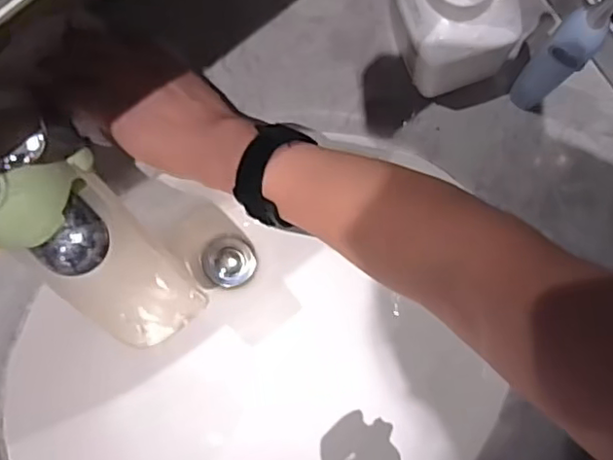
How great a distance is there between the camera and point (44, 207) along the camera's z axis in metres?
0.382

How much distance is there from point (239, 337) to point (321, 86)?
0.296m

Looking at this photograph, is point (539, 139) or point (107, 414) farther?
point (107, 414)

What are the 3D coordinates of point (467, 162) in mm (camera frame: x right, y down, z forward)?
(134, -55, 460)

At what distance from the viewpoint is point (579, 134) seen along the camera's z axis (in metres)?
0.447

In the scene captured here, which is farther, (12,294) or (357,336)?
(357,336)

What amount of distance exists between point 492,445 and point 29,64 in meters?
0.471

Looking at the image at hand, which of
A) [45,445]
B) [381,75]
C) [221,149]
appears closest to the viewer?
[221,149]

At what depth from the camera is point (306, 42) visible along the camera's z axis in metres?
0.480

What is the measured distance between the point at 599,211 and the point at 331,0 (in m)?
0.275

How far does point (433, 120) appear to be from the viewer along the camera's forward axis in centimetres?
46.4

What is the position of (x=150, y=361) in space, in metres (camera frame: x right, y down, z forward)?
(-0.153, 0.139, 0.639)

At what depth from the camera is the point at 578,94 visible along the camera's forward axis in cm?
44.5

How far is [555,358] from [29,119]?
30.0 cm

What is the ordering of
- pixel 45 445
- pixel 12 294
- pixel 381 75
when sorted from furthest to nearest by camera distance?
1. pixel 45 445
2. pixel 12 294
3. pixel 381 75

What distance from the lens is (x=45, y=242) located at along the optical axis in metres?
0.388

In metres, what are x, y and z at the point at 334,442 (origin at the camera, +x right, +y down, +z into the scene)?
(0.032, 0.225, 0.599)

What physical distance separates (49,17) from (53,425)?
366mm

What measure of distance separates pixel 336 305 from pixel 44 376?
28.4cm

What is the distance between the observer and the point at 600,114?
0.441m

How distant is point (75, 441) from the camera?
0.609 meters

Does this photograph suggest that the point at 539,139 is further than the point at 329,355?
No

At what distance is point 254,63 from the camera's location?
48.5 cm
